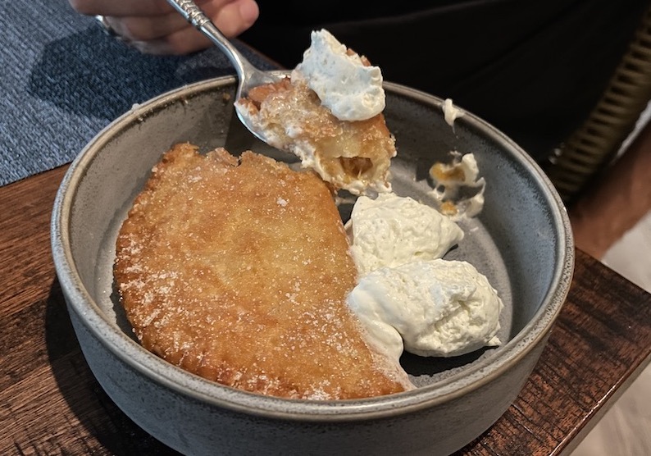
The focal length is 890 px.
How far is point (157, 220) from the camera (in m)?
0.36
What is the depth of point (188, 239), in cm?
34.4
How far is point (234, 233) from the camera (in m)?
0.35
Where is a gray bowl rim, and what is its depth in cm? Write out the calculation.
Pixel: (284, 404)
Opposite edges: (58, 269), (554, 318)
Size in pixels = sqrt((554 - 58)^2 + (318 - 269)^2) = 498 px
Actual size: about 16.2 cm
Distance from the camera = focal length * actual size / size in pixels = 890 * 16.2 / 498 = 29.0 cm
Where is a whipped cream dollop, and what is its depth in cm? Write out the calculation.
Pixel: (428, 308)
Opposite edges: (348, 302), (498, 313)
Size in pixels = sqrt((498 - 348)^2 + (313 - 302)^2) = 150 px
Actual size: about 5.6 cm
Distance from the camera = focal length * actual size / size in pixels = 890 * 5.6 / 150 = 33.2 cm
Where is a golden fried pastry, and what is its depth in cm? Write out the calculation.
Pixel: (248, 279)
Opposite edges: (147, 183), (378, 394)
Size in pixels = sqrt((378 - 147)^2 + (394 - 183)^2) = 313 px
Actual size: about 11.7 cm
Distance from the camera = focal length * actual size / size in pixels = 890 * 11.7 / 313 = 33.3 cm
